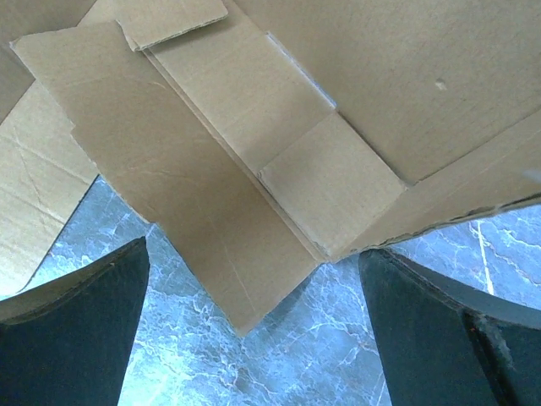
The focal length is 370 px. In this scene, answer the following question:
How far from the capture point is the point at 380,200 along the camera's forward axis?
0.181 m

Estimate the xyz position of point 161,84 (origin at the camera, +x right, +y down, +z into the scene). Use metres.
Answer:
(-0.057, -0.062, 0.189)

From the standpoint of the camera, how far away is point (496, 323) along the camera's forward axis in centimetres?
6.8

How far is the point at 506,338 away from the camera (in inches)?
2.47

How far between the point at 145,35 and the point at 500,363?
19.5cm

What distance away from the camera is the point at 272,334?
177 mm

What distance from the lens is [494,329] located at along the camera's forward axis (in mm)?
66

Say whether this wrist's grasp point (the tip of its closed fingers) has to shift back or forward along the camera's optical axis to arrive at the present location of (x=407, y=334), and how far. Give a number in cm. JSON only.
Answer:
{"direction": "back", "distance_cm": 4.7}

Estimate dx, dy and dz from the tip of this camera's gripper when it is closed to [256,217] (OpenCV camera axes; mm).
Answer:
(0, -10, 31)

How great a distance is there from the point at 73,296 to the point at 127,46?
0.149 m

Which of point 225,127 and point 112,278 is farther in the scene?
point 225,127

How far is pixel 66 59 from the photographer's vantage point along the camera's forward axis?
17.2 centimetres

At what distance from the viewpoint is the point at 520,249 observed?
193 mm

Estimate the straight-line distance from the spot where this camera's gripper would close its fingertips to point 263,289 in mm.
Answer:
32

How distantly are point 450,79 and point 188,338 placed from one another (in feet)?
0.523

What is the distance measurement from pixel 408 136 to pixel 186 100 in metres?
0.112

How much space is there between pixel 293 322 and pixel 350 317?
2.8 centimetres

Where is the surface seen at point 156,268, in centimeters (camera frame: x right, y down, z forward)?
(-5.7, 3.3, 18.1)

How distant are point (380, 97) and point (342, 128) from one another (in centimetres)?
2.6

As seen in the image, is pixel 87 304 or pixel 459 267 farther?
pixel 459 267

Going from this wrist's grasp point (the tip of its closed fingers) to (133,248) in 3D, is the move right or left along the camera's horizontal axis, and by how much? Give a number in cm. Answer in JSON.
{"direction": "left", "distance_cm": 4.2}

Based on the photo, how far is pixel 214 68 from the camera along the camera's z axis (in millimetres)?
193

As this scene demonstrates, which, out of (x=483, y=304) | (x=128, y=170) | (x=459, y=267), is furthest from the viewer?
(x=459, y=267)

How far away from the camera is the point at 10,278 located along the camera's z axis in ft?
0.576

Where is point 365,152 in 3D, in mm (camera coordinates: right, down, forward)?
(48, -25, 187)

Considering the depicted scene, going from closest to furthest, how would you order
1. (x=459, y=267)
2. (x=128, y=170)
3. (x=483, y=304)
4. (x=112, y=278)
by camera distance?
(x=483, y=304) < (x=112, y=278) < (x=128, y=170) < (x=459, y=267)
